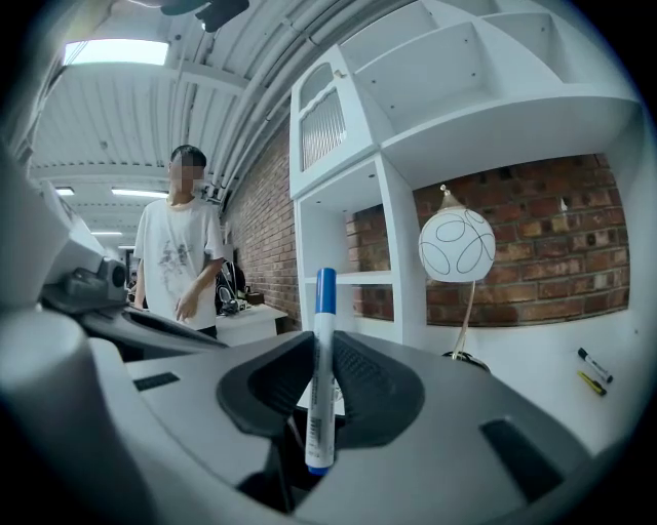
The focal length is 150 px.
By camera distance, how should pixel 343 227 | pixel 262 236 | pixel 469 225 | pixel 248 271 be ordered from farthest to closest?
1. pixel 248 271
2. pixel 262 236
3. pixel 343 227
4. pixel 469 225

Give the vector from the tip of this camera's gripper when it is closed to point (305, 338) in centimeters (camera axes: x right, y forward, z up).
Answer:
(-0.7, -1.1, -0.3)

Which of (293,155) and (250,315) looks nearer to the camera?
(293,155)

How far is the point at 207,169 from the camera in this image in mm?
2208

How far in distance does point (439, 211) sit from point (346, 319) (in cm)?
46.2

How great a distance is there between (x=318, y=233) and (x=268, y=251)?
99.0 centimetres

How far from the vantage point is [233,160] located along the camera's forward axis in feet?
5.473

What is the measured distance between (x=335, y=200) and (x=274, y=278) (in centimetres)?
99.0

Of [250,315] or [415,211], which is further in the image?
[250,315]

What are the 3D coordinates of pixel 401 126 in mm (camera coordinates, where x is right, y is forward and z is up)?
(271, 426, 465)

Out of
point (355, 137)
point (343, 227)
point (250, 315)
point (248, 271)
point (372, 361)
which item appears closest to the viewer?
point (372, 361)

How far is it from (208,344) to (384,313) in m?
0.604

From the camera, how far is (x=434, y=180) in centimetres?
37.4

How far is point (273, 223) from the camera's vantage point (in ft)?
4.192

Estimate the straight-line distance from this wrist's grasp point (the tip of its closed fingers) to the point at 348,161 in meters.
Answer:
0.335

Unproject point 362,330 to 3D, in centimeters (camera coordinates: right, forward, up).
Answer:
(13.8, 54.6, -28.5)

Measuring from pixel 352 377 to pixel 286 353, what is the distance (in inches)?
1.76

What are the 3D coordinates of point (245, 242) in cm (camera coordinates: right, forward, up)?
(-105.4, 188.8, 17.5)

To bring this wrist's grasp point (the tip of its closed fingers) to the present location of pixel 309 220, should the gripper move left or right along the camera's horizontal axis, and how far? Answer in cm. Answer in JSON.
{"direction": "left", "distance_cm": 4.6}

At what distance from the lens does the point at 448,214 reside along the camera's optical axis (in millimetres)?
200

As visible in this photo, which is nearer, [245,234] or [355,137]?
[355,137]

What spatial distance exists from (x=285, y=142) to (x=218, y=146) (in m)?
1.530

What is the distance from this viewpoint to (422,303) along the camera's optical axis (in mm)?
356

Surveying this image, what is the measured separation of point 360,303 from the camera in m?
0.655

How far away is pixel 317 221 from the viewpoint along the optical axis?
0.499 m

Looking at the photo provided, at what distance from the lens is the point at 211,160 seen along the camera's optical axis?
201.4 cm

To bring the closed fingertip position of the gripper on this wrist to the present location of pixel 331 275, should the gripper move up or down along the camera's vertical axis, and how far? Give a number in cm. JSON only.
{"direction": "up", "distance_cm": 3.7}
